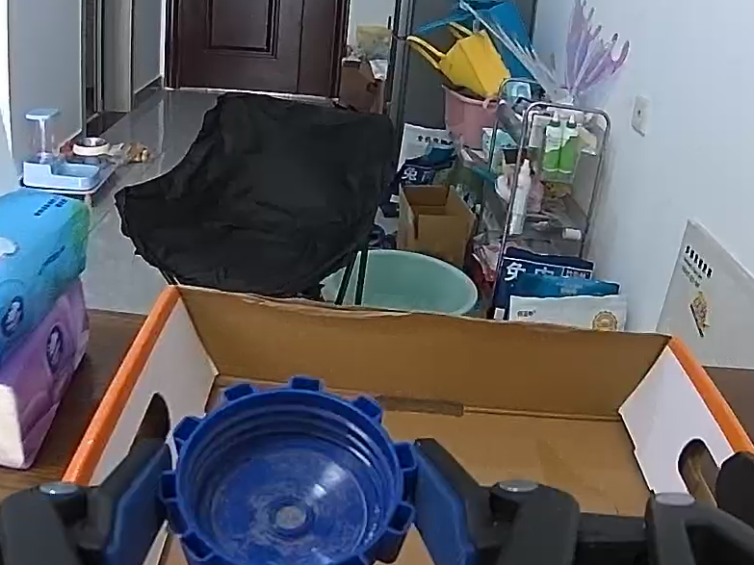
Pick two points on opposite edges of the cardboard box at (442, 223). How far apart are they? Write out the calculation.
True size ~ 22.3 cm
Endpoints: (400, 211), (471, 232)
Size in the image = sqrt((471 - 400)**2 + (232 - 211)**2) = 74 px
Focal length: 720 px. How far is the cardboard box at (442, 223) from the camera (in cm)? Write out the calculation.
Depth = focal length * true size / size in the image = 720 * 22.3 / 74 = 217.0 cm
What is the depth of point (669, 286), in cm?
135.3
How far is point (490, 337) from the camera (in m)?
0.422
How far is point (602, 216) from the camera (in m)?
1.802
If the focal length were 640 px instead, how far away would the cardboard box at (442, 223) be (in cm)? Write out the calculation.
Depth = focal length * true size / size in the image = 640 * 22.3 / 74 = 192.9 cm
